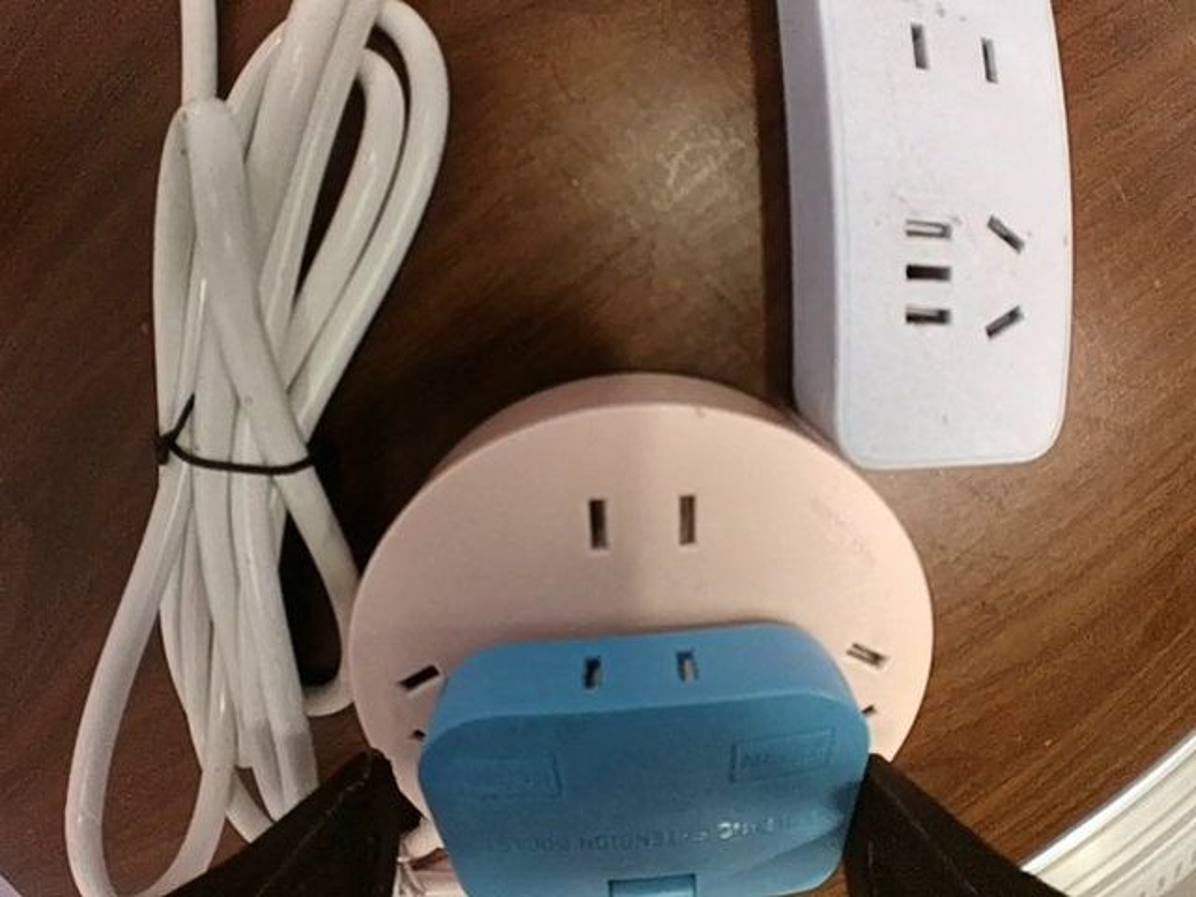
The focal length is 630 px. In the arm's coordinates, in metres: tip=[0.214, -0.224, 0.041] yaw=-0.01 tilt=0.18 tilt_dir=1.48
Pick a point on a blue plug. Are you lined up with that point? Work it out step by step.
Blue plug: at (645, 757)
Where the gripper would land: (620, 792)
Gap right in the picture ≈ 0.003 m
Gap up in the picture ≈ 0.018 m
Picture right, in the arm's axes = (cos(yaw), sin(yaw)) = (cos(-0.01), sin(-0.01)) = (1.000, -0.010)
Picture up, in the arm's axes = (-sin(yaw), cos(yaw)) = (0.010, 1.000)
Move = gap right × picture right + gap up × picture up = 0.003 × (1.000, -0.010) + 0.018 × (0.010, 1.000) = (0.003, 0.018) m
Goal = tip + move = (0.214, -0.224) + (0.003, 0.018) = (0.217, -0.206) m
Length of the move = √(0.003² + 0.018²) = 0.018 m
Lined up (within 0.02 m)? 0.018 < 0.02, so yes
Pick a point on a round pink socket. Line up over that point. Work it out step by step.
Round pink socket: at (636, 486)
Where the gripper would land: (620, 792)
Gap right in the picture ≈ 0.002 m
Gap up in the picture ≈ 0.051 m
Picture right, in the arm's axes = (cos(yaw), sin(yaw)) = (cos(-0.01), sin(-0.01)) = (1.000, -0.010)
Picture up, in the arm's axes = (-sin(yaw), cos(yaw)) = (0.010, 1.000)
Move = gap right × picture right + gap up × picture up = 0.002 × (1.000, -0.010) + 0.051 × (0.010, 1.000) = (0.003, 0.051) m
Goal = tip + move = (0.214, -0.224) + (0.003, 0.051) = (0.217, -0.173) m
Length of the move = √(0.003² + 0.051²) = 0.051 m
Already lined up (within 0.02 m)? 0.051 ≥ 0.02, so no
